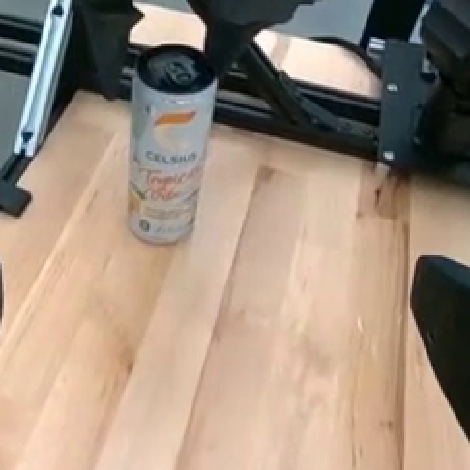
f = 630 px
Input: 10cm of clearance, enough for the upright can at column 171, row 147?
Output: Yes.
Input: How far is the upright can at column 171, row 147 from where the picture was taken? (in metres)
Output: Approximately 0.430m.
